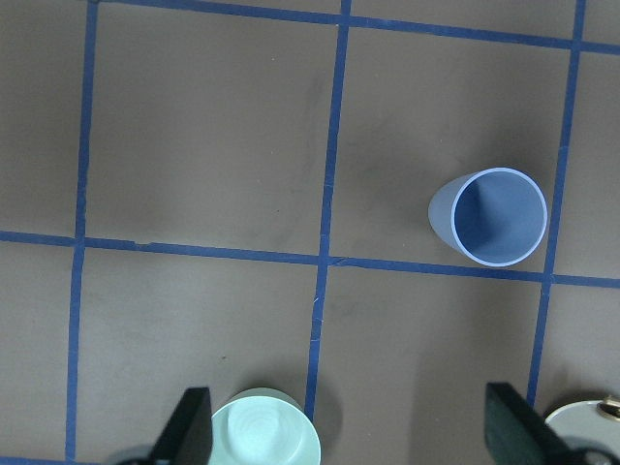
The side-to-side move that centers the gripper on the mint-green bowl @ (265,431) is 6.1 cm left.
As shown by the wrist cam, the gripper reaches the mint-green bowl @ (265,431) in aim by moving down.
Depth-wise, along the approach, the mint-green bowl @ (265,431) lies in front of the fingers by 29.0 cm.
